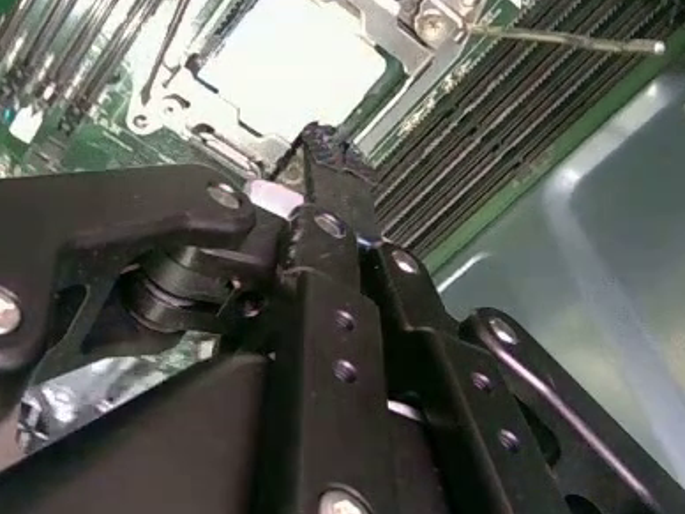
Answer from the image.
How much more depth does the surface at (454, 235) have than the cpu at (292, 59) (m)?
0.049
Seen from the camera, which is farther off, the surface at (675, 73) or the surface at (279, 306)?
surface at (675, 73)
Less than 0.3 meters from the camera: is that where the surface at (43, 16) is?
Yes.
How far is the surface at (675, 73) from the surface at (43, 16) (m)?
0.192
